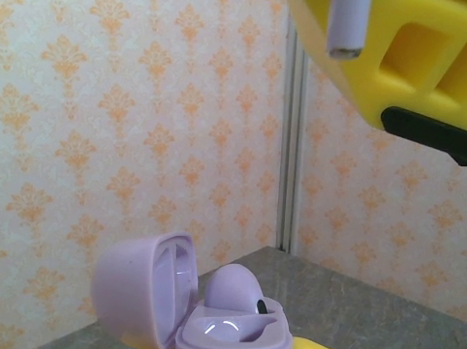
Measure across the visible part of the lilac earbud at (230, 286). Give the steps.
True size ≈ 1.2 cm
Edge pixels: (207, 284), (261, 290)
Size in pixels = √((261 - 207)² + (290 - 284)²) = 54 px
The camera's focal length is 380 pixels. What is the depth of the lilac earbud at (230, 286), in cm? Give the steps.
Distance = focal length × true size / size in pixels = 380 × 1.2 / 54 = 8.4 cm
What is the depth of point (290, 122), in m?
0.842
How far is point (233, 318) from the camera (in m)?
0.072
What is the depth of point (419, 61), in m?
0.071
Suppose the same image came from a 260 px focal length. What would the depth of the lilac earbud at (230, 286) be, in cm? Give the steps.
Distance = focal length × true size / size in pixels = 260 × 1.2 / 54 = 5.8 cm
